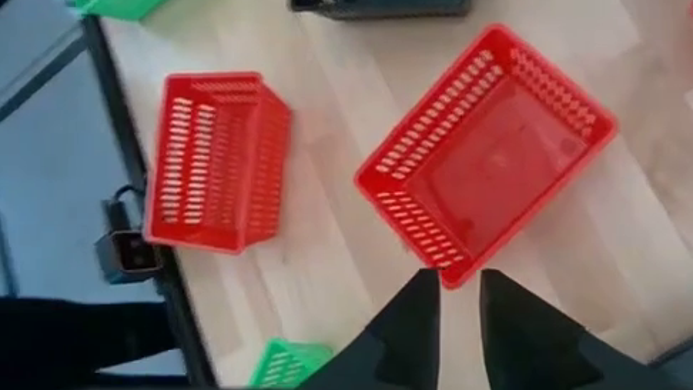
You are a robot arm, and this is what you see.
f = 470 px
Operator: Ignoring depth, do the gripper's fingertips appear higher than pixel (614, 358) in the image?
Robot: Yes.
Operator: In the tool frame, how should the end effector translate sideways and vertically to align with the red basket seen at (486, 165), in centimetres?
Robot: Move the gripper 4.5 cm to the right and 4.3 cm down.
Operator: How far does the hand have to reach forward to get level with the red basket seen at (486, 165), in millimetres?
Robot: Still 260 mm.
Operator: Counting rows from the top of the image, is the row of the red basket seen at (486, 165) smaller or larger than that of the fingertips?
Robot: The row number is smaller for the red basket seen at (486, 165).
